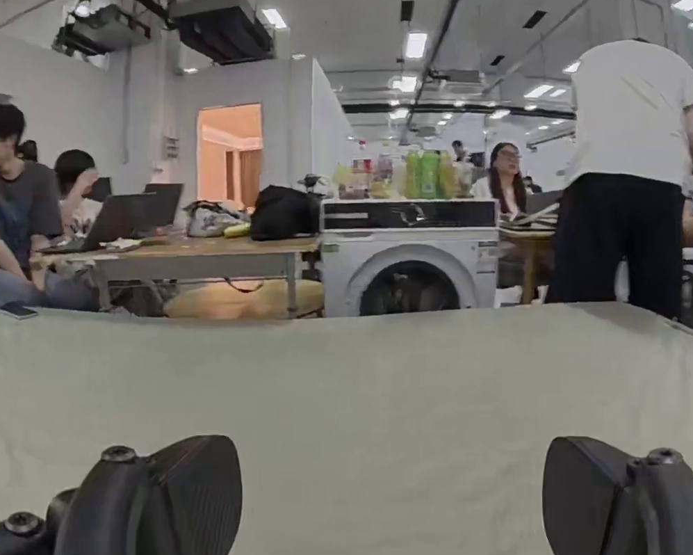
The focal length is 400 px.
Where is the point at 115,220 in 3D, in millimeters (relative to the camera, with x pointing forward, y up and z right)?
(1166, 178, -766)

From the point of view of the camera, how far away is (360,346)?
2.534 ft

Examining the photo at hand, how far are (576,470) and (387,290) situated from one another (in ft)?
4.115

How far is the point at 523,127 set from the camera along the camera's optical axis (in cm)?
735.5

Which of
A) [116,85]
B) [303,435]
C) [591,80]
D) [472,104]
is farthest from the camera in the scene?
[472,104]

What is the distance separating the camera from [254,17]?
4686mm

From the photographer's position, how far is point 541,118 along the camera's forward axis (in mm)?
7168

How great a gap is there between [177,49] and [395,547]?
7137 millimetres

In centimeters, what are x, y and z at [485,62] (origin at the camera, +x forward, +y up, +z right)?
(743.5, 470.2, 295.0)

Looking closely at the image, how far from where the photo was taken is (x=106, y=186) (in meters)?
4.812

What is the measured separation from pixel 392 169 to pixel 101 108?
219.94 inches

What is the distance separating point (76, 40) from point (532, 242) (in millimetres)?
6349

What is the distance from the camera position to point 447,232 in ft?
4.035

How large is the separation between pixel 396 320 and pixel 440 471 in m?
0.547

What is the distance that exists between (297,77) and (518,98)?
15.868 feet

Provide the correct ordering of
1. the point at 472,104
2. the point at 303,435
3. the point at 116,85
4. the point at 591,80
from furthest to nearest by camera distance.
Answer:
1. the point at 472,104
2. the point at 116,85
3. the point at 591,80
4. the point at 303,435

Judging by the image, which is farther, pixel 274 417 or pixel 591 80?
pixel 591 80

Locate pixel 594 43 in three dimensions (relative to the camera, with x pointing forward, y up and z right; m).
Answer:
(5.299, 4.219, 4.353)

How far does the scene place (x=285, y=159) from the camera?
6.004 metres

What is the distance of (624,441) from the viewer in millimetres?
371

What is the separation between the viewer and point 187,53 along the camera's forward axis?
18.686 feet

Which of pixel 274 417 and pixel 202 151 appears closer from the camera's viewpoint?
pixel 274 417

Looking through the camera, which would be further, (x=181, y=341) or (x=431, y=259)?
(x=431, y=259)
